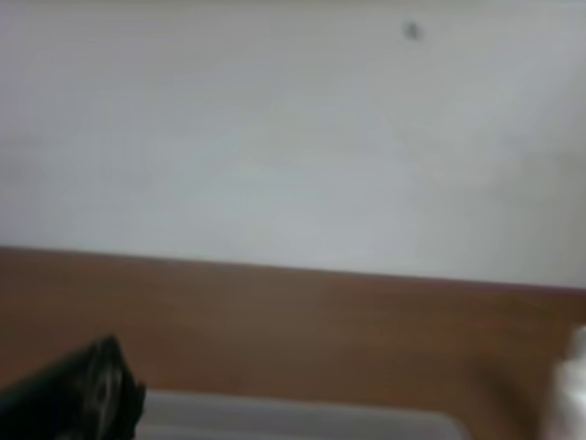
How far should I advance the hand so its fingertips are level with the white bottle at <579, 427>?
(A) 0.19 m
(B) 0.09 m
A

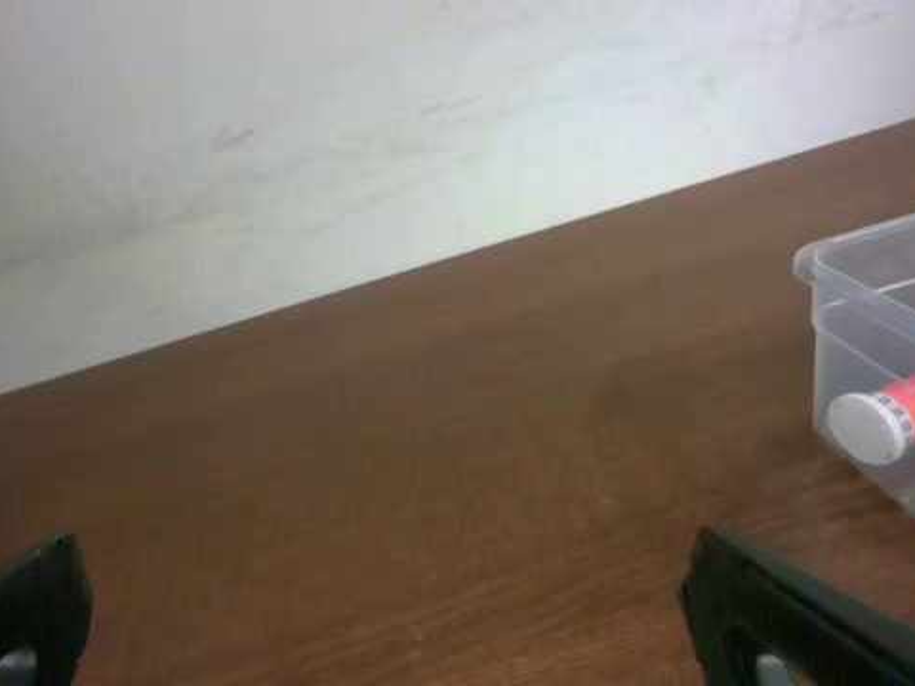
How far should I advance the hand so its fingertips are level with the container at <900, 277>?
(A) 0.13 m
(B) 0.20 m
B

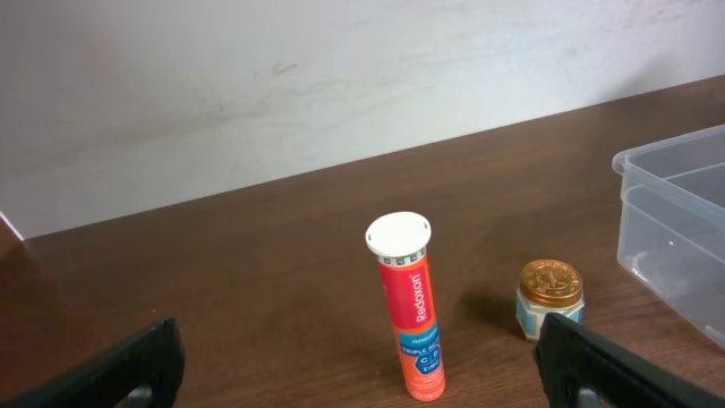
How far should I advance the hand so its fingertips are level with the container at <671, 251>?
(A) 0.24 m
(B) 0.09 m
(C) 0.14 m
(D) 0.40 m
C

